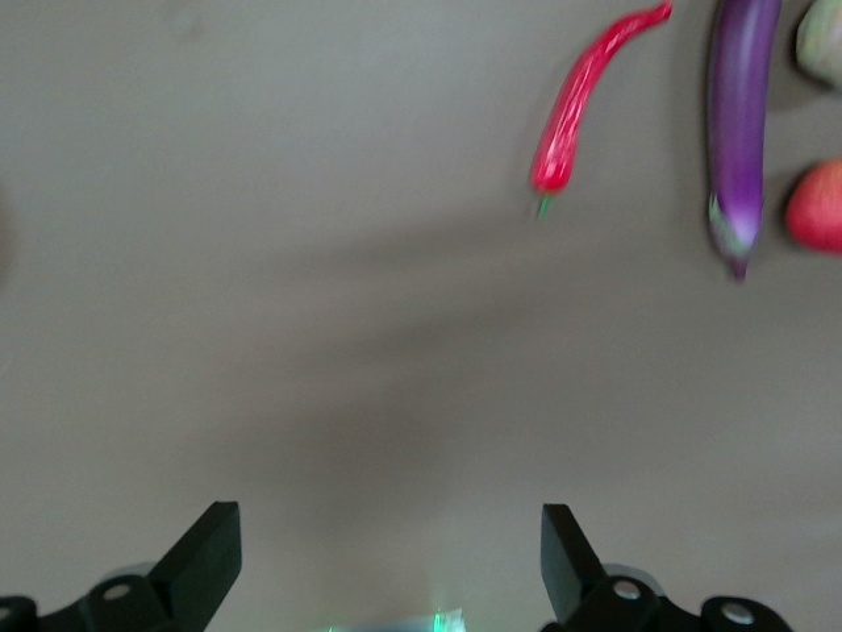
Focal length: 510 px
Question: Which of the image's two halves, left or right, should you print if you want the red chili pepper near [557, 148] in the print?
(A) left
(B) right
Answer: B

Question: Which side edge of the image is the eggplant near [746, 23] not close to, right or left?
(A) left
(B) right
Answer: A

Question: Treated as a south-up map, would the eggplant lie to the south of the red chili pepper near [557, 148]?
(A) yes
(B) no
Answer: A

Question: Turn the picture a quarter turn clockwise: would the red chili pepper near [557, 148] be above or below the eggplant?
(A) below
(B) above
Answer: B

